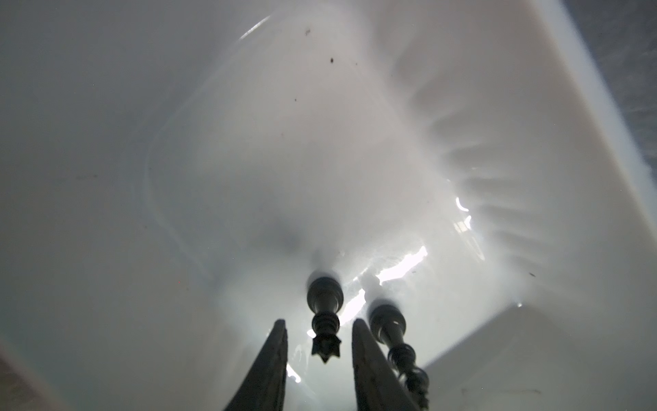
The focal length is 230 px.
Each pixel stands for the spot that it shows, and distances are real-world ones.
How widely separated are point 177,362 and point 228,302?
1.35 inches

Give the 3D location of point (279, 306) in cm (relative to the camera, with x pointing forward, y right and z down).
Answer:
(13.0, -2.3, 5.5)

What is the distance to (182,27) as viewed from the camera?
90 mm

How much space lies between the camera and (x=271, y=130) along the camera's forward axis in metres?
0.116

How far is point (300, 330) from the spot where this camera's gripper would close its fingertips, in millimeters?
44

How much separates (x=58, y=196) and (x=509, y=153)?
16.8 centimetres

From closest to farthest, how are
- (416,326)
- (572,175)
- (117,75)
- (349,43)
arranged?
1. (572,175)
2. (117,75)
3. (349,43)
4. (416,326)

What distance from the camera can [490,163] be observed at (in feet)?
0.313

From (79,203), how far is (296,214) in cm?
9.0

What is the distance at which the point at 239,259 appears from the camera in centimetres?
12.6

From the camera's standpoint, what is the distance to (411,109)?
11.1 centimetres

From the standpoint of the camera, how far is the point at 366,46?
108 millimetres

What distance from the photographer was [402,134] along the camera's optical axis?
116mm

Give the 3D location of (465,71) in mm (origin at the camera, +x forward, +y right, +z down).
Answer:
(76, 48, -40)

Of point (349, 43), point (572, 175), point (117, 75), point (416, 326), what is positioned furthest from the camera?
point (416, 326)

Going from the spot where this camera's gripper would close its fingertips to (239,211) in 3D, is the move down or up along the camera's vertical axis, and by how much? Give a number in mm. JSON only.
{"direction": "up", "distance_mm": 46}

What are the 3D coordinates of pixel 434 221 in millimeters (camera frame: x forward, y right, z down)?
(123, 61, 10)

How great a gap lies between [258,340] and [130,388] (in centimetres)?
6.1

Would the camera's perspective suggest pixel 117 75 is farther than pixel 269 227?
No

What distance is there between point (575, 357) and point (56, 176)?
0.233 metres

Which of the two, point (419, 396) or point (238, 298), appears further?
point (238, 298)

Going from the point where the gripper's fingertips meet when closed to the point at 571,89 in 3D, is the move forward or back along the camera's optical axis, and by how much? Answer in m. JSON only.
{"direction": "back", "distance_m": 0.040}

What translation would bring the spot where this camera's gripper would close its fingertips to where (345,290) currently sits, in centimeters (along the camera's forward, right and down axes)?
(3.5, 1.4, -0.4)

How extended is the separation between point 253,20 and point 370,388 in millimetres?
137

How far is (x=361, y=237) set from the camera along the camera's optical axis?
0.409 feet

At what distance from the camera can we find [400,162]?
119 millimetres

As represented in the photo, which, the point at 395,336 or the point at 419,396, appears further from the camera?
the point at 395,336
